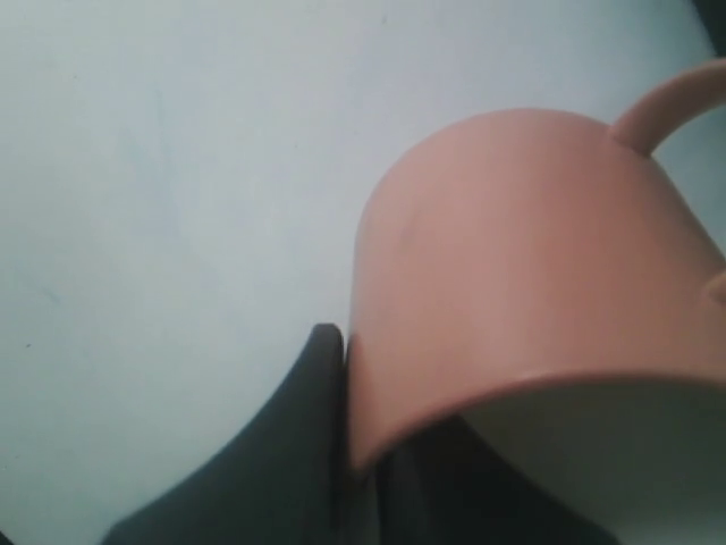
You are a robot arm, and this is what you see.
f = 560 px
What's the depth to the point at column 51, row 218?
Options: 32 centimeters | 19 centimeters
=> 19 centimeters
Could you tell me how far apart the point at column 184, row 335 and the point at column 309, row 111 really are?
Options: 14 centimeters | 6 centimeters | 9 centimeters
=> 9 centimeters
Length of the straight line joining the point at column 94, row 223 and the point at column 455, row 23?
Options: 7 centimeters | 3 centimeters | 14 centimeters
=> 14 centimeters
I want to know how far the point at column 207, row 446 is from the camera.
Options: 2 centimeters | 5 centimeters | 22 centimeters | 10 centimeters
=> 22 centimeters
